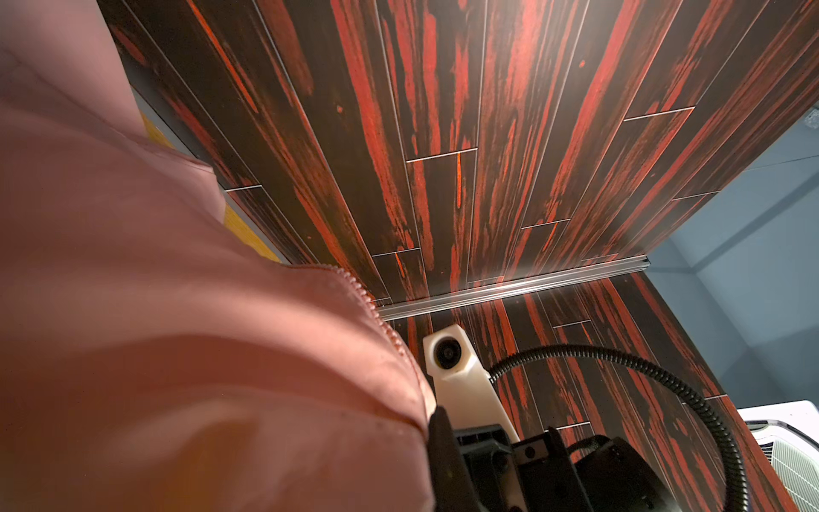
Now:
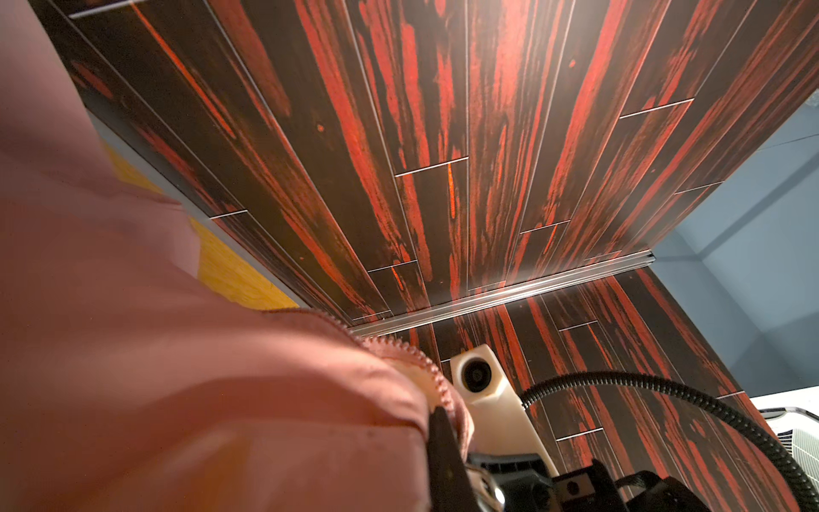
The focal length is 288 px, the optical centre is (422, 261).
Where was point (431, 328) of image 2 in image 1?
[429, 318]
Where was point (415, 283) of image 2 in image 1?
[416, 272]
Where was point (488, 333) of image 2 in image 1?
[484, 326]
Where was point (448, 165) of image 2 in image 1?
[457, 155]
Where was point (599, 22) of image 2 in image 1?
[610, 26]
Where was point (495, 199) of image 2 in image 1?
[499, 192]
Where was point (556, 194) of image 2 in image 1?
[558, 192]
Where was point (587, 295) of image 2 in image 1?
[582, 295]
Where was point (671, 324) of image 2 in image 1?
[661, 327]
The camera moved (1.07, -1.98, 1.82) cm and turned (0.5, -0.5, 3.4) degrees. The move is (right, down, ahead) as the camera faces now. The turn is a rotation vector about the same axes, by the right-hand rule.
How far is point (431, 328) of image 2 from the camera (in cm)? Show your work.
Same point in image 1: (429, 318)
Lens distortion: small
Without the rotation = (429, 318) rotated by (-0.5, 0.5, -3.4) degrees = (435, 320)
Parallax in y = 320 - 328 = -8 px, too small to triangulate
Depth by eye ≈ 84.3 cm
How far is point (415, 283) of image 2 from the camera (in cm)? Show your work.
Same point in image 1: (416, 272)
Lens distortion: small
Without the rotation = (416, 272) rotated by (-0.5, 0.5, -3.4) degrees = (419, 275)
Parallax in y = 275 - 283 = -8 px, too small to triangulate
Depth by eye ≈ 70.5 cm
